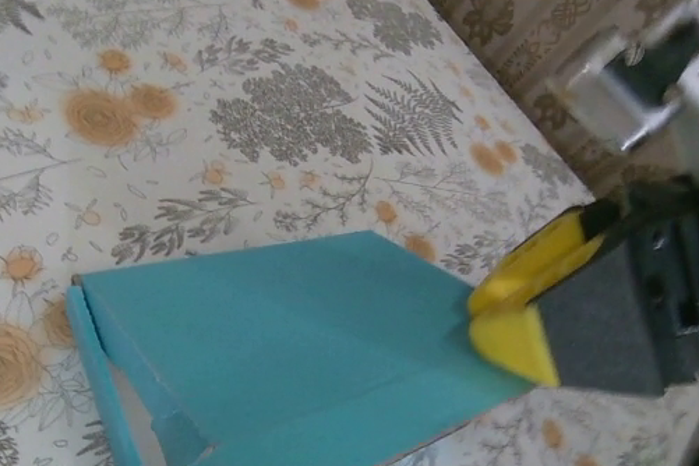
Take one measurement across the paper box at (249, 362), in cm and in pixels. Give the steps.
Physical size: about 19.5 cm
Edges: (106, 430), (443, 272)
Size in the image = sqrt((443 - 106)^2 + (430 - 272)^2) = 372 px
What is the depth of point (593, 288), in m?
0.189
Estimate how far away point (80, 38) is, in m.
0.362
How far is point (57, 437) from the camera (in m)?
0.242
